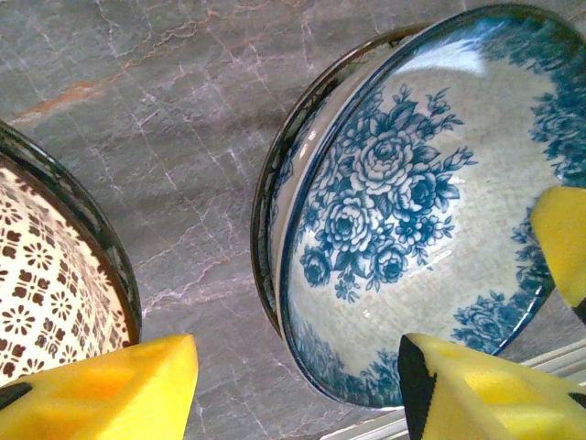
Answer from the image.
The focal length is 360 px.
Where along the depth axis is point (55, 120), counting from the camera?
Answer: Roughly 12.7 cm from the viewpoint.
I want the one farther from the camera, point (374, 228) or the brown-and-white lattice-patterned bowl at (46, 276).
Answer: Point (374, 228) is deeper.
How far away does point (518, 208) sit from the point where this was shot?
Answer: It's about 13.5 cm away.
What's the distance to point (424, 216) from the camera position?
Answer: Around 14.9 cm.
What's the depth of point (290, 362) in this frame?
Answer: Around 18.1 cm.
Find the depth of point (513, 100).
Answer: Depth: 11.4 cm.
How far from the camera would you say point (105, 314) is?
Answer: Close to 8.8 cm.
